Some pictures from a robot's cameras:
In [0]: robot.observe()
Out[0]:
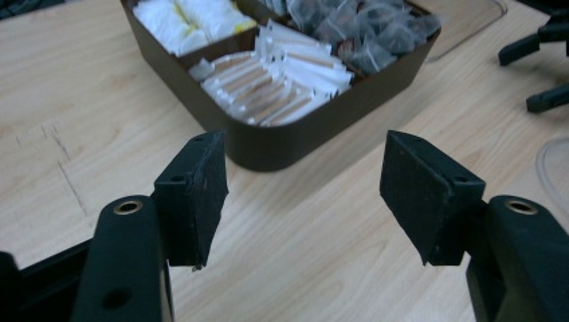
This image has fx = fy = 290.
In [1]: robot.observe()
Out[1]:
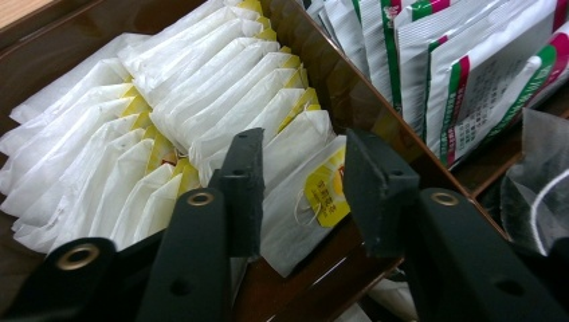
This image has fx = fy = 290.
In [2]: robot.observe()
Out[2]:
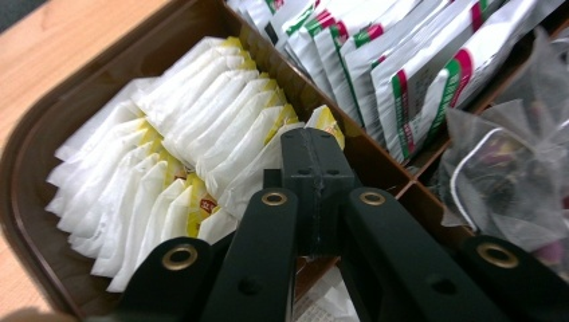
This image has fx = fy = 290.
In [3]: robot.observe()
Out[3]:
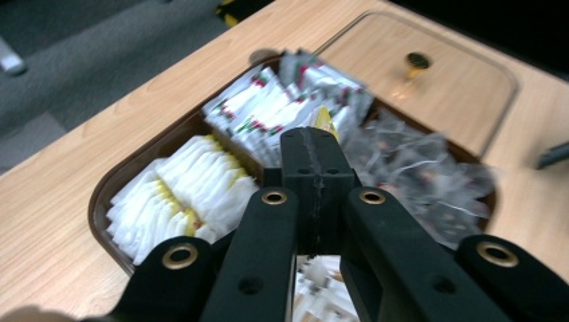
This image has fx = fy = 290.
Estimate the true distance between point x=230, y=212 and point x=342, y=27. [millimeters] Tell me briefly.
From point x=230, y=212 to point x=342, y=27 it is 346 mm.

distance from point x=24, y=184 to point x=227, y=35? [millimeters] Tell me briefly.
As the crow flies, point x=24, y=184 to point x=227, y=35 is 299 mm.

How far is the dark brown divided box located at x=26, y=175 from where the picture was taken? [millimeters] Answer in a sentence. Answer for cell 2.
Seen from the camera, the dark brown divided box located at x=26, y=175 lies at a depth of 117 mm.

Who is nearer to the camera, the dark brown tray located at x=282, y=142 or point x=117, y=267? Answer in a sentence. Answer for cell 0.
Of point x=117, y=267 and the dark brown tray located at x=282, y=142, the one nearer the lens is point x=117, y=267.

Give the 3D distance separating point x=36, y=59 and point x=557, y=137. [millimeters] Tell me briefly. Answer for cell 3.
From point x=36, y=59 to point x=557, y=137 it is 1662 mm.

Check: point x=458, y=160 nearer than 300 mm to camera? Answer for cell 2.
Yes

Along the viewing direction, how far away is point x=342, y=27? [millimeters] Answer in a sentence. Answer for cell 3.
The estimated depth of point x=342, y=27 from the camera is 445 mm.

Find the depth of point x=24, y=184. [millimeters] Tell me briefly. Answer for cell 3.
From the lens, point x=24, y=184 is about 283 mm away.

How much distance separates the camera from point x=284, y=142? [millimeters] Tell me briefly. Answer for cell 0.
The range from the camera to point x=284, y=142 is 221 mm.

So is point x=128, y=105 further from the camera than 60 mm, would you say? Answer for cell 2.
Yes

